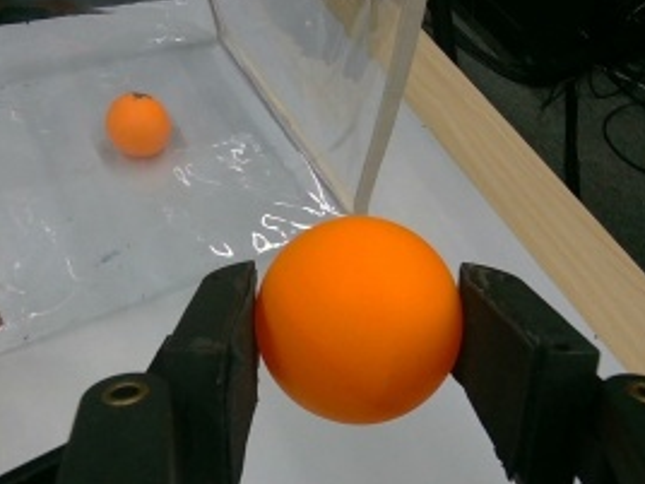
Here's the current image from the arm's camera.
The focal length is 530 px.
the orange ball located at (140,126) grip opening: 4 cm.
